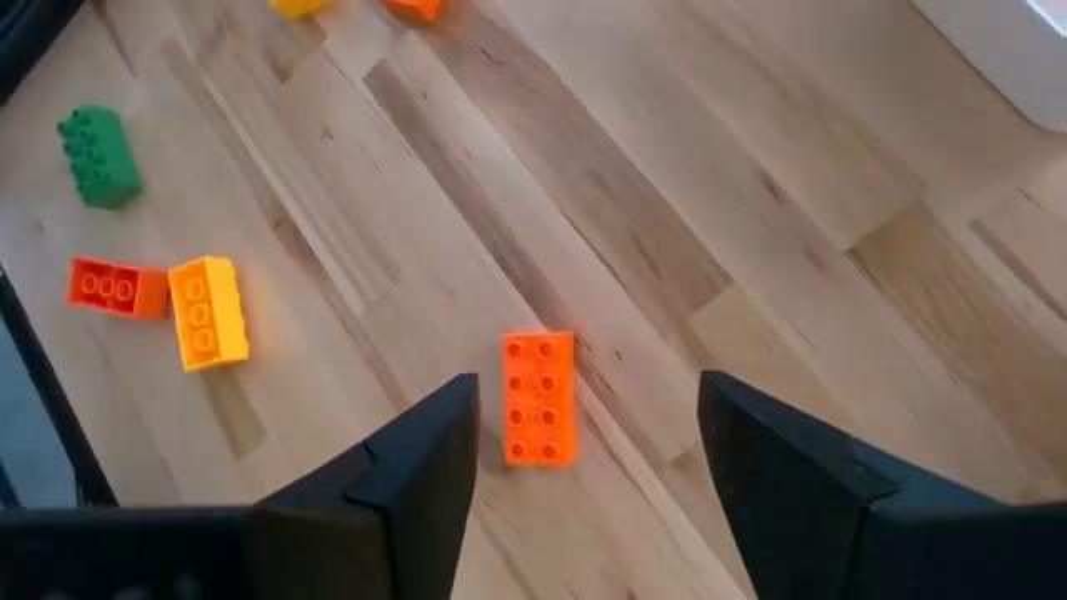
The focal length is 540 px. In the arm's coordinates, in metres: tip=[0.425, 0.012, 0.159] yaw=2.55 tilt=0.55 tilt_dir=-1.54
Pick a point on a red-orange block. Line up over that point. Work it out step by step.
Red-orange block: pixel (539, 352)
Going straight down, the gripper lands at: (681, 365)
Gap right in the picture ≈ -0.064 m
Gap up in the picture ≈ 0.006 m
Picture right, in the arm's axes = (cos(yaw), sin(yaw)) = (cos(2.55), sin(2.55)) = (-0.830, 0.558)
Picture up, in the arm's axes = (-sin(yaw), cos(yaw)) = (-0.558, -0.830)
Move = gap right × picture right + gap up × picture up = -0.064 × (-0.830, 0.558) + 0.006 × (-0.558, -0.830) = (0.050, -0.041) m
Goal = tip + move = (0.425, 0.012) + (0.050, -0.041) = (0.475, -0.029) m
Length of the move = √(0.050² + (-0.041)²) = 0.065 m
Already lined up (within 0.02 m)? 0.065 ≥ 0.02, so no
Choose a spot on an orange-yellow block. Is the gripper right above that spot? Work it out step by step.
Orange-yellow block: pixel (205, 297)
Going straight down, the gripper lands at: (681, 365)
Gap right in the picture ≈ -0.278 m
Gap up in the picture ≈ 0.037 m
Picture right, in the arm's axes = (cos(yaw), sin(yaw)) = (cos(2.55), sin(2.55)) = (-0.830, 0.558)
Picture up, in the arm's axes = (-sin(yaw), cos(yaw)) = (-0.558, -0.830)
Move = gap right × picture right + gap up × picture up = -0.278 × (-0.830, 0.558) + 0.037 × (-0.558, -0.830) = (0.210, -0.186) m
Goal = tip + move = (0.425, 0.012) + (0.210, -0.186) = (0.635, -0.174) m
Length of the move = √(0.210² + (-0.186)²) = 0.281 m
Lined up (within 0.02 m)? 0.281 ≥ 0.02, so no
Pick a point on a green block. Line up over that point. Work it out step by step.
Green block: pixel (90, 132)
Going straight down, the gripper lands at: (681, 365)
Gap right in the picture ≈ -0.388 m
Gap up in the picture ≈ 0.154 m
Picture right, in the arm's axes = (cos(yaw), sin(yaw)) = (cos(2.55), sin(2.55)) = (-0.830, 0.558)
Picture up, in the arm's axes = (-sin(yaw), cos(yaw)) = (-0.558, -0.830)
Move = gap right × picture right + gap up × picture up = -0.388 × (-0.830, 0.558) + 0.154 × (-0.558, -0.830) = (0.236, -0.344) m
Goal = tip + move = (0.425, 0.012) + (0.236, -0.344) = (0.661, -0.332) m
Length of the move = √(0.236² + (-0.344)²) = 0.417 m
Already lined up (within 0.02 m)? 0.417 ≥ 0.02, so no
